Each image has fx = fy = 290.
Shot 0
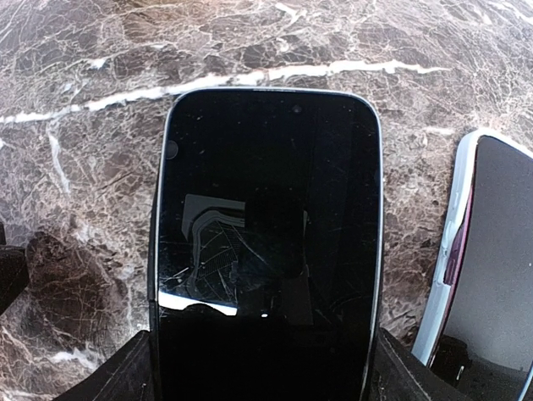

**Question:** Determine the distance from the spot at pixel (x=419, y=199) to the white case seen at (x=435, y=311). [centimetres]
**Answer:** 4.5 centimeters.

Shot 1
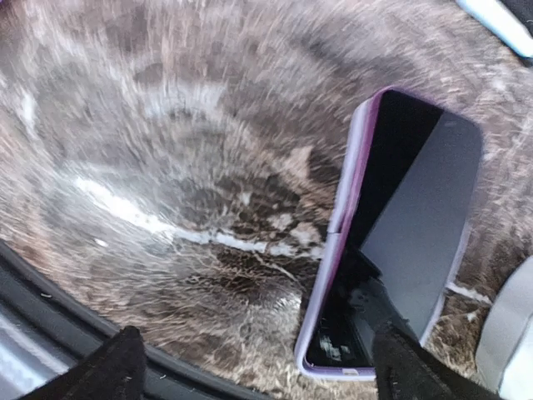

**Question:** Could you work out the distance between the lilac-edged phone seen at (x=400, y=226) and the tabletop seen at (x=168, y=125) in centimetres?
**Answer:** 12.7 centimeters.

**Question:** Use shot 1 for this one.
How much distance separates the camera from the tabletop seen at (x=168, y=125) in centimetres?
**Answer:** 12.8 centimeters.

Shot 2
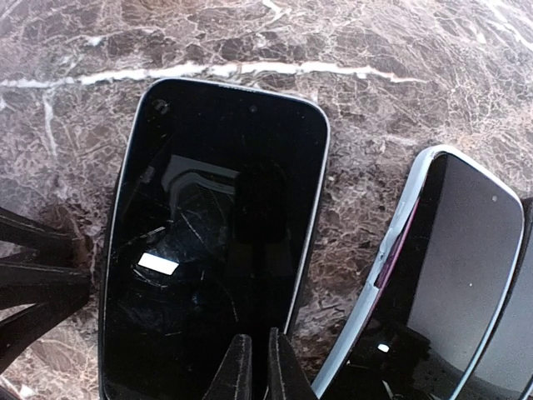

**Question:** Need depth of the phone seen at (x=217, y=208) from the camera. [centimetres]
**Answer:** 9.6 centimeters.

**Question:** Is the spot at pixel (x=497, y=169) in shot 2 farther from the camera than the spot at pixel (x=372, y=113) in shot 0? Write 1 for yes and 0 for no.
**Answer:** 1

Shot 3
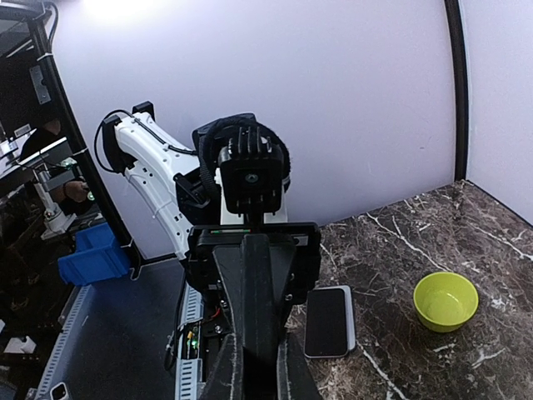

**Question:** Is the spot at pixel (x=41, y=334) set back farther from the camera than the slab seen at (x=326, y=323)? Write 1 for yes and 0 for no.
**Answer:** 1

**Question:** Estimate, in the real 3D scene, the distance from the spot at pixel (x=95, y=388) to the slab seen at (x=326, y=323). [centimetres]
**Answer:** 47.1 centimeters.

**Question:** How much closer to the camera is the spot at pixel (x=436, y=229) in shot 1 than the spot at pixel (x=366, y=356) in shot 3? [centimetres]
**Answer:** 24.8 centimeters.

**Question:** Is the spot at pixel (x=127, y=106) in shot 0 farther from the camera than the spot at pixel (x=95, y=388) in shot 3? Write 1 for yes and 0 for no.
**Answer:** 0

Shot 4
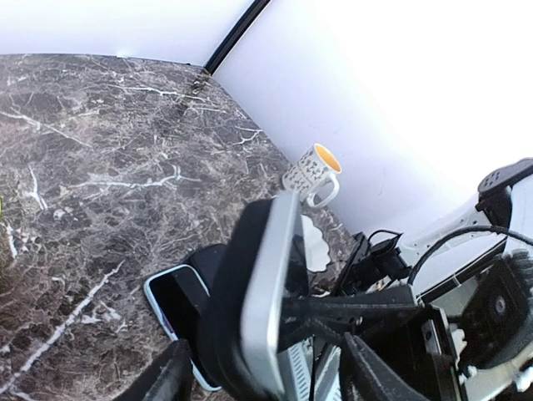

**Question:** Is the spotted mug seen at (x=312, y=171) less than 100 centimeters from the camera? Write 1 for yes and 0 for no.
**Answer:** 1

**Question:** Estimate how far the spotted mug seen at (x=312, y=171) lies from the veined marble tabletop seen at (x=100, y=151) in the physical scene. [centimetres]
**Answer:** 42.5 centimeters.

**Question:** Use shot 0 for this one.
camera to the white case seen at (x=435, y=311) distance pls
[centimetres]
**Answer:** 8.9 centimeters.

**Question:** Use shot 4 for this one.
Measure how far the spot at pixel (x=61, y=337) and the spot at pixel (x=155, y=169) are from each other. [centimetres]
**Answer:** 29.3 centimeters.

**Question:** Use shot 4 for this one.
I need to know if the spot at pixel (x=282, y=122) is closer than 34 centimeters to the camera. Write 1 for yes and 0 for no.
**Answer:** 0

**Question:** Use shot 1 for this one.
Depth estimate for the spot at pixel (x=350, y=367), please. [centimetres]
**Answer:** 14.0 centimeters.

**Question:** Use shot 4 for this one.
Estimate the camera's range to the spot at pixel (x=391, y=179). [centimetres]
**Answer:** 73.2 centimeters.

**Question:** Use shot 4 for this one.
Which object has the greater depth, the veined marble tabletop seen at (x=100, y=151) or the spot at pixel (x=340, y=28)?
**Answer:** The spot at pixel (x=340, y=28).

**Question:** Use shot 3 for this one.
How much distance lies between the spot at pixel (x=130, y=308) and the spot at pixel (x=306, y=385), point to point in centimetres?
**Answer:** 67.3 centimeters.

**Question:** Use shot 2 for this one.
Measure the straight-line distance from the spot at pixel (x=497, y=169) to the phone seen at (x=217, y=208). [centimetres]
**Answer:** 14.7 centimeters.

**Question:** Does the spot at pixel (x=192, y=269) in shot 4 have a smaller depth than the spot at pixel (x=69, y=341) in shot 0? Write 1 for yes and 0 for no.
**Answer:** 0

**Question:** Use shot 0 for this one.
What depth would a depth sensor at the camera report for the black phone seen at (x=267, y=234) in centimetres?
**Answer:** 8.5 centimeters.

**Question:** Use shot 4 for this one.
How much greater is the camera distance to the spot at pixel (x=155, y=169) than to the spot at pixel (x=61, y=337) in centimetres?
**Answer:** 22.9 centimeters.

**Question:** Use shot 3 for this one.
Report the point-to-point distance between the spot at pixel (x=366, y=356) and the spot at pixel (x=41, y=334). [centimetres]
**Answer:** 78.3 centimeters.

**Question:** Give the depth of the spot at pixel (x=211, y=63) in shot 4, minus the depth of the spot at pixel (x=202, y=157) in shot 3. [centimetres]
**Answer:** 59.7 centimeters.

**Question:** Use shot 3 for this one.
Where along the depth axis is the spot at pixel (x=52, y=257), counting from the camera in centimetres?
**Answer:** 256.4 centimeters.

